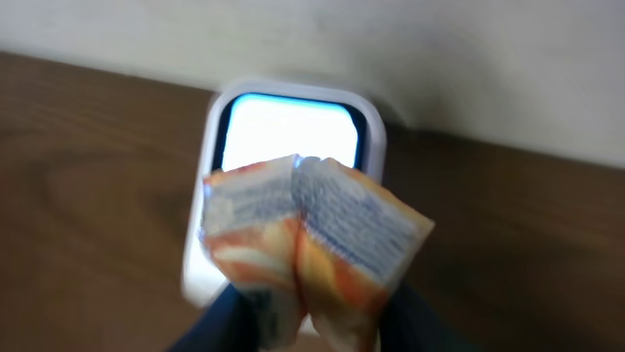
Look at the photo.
Operator: Estimate the distance between the camera and the white scanner at x=292, y=123. (in cm)
Robot: 15.4
Operator: Estimate the distance between the camera and the surface at x=395, y=120. (in cm)
Robot: 24.2
Operator: Estimate the distance between the camera and the surface at x=185, y=225. (in cm)
Robot: 22.2
Operator: Estimate the distance between the camera and the surface at x=587, y=198. (in cm)
Robot: 22.3
Operator: Estimate the distance between the camera and the surface at x=20, y=121. (in cm)
Robot: 25.7
Operator: Estimate the distance between the camera and the surface at x=129, y=160. (in cm)
Robot: 24.2
Operator: Is the surface at x=113, y=189 at less than 10 centimetres from the camera? Write 1 for yes and 0 for no.
Robot: 0
